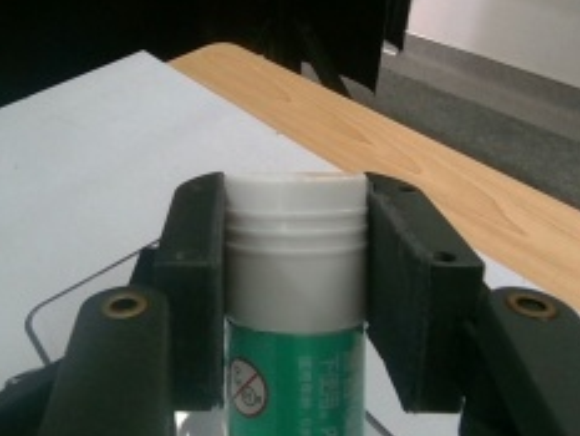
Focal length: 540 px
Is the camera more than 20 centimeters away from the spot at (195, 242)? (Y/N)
N
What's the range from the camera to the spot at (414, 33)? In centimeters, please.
Maybe 176.4 centimeters.
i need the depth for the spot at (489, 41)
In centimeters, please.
The depth is 160.0 centimeters.
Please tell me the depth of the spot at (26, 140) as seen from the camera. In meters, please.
Depth: 0.414 meters.
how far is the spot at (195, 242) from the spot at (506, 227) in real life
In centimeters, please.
The distance is about 32.8 centimeters.
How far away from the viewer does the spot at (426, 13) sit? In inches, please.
66.6 inches.
